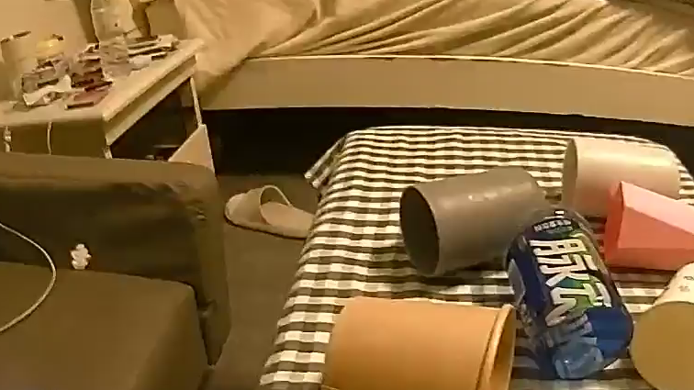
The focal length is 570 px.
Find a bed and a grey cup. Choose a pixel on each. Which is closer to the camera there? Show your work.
Bed: pixel (498, 16), depth ≈ 126.6 cm
Grey cup: pixel (465, 218), depth ≈ 40.6 cm
Compare the depths: 40.6 < 126.6
Closer: grey cup
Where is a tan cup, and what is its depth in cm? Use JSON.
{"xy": [419, 374], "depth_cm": 27.3}
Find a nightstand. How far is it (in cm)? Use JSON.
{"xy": [102, 108], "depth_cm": 92.4}
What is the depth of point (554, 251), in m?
0.36
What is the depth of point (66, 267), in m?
0.79
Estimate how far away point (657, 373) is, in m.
0.33
